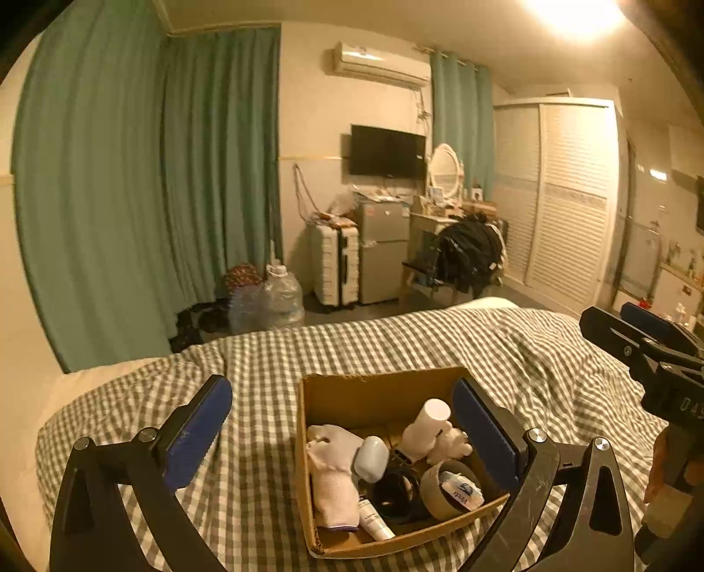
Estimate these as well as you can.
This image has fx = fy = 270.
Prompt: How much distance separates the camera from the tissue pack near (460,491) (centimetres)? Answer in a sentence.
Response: The z-distance from the camera to the tissue pack near (460,491) is 21 centimetres.

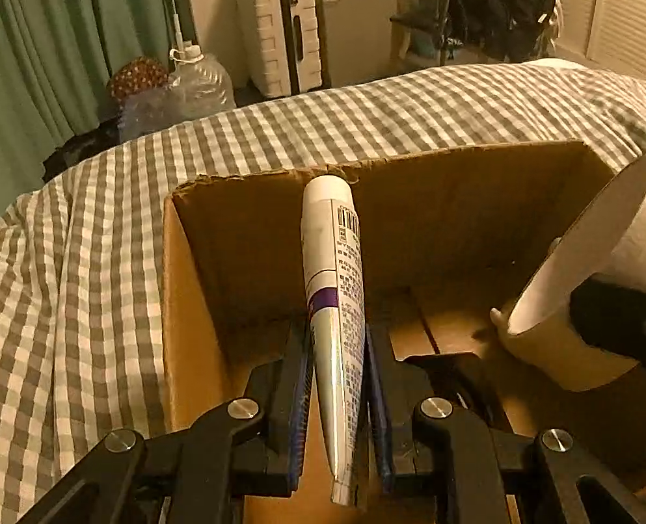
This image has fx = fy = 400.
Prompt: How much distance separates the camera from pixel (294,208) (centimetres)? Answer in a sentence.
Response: The z-distance from the camera to pixel (294,208) is 17 centimetres.

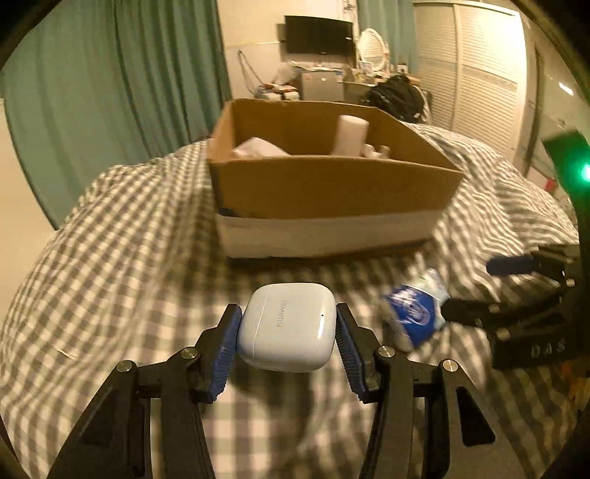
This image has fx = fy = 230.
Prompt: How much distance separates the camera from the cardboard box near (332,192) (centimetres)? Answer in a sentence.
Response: The z-distance from the camera to the cardboard box near (332,192) is 14 centimetres.

